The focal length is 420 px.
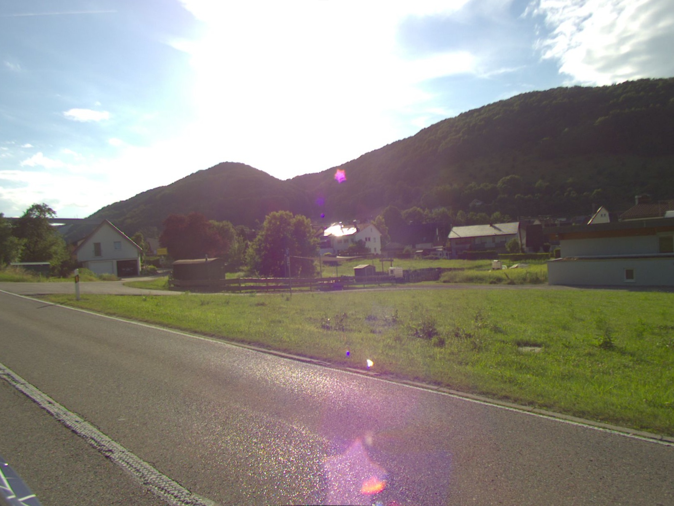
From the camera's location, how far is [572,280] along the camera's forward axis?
33.9 meters

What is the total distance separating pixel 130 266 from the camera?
6003cm

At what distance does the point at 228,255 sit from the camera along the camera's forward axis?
7516cm

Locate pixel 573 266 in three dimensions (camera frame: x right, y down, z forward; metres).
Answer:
(18.69, 1.05, 33.85)

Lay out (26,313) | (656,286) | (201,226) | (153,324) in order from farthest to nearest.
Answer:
(201,226) → (656,286) → (26,313) → (153,324)

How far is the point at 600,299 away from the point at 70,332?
72.7 feet

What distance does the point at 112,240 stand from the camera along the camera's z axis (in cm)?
6360

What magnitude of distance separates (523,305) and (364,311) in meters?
7.47

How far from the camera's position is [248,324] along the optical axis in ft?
38.6

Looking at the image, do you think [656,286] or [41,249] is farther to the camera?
[41,249]

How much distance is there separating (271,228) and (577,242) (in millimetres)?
35502

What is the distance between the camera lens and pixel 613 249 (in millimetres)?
34194

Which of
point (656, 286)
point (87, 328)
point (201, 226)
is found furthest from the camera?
point (201, 226)

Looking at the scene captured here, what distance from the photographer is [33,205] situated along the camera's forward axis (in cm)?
4718

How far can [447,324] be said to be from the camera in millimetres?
10621

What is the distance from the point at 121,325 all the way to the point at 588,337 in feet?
32.4

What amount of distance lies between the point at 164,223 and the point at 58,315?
6522cm

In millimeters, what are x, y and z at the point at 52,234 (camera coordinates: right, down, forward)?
(-33866, -2155, 49077)

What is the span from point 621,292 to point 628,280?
7.05 m

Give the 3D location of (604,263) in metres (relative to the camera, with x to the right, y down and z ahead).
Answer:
(20.27, 0.79, 32.40)

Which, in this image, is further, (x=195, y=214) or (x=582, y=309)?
(x=195, y=214)

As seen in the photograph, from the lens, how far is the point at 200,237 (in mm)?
67836
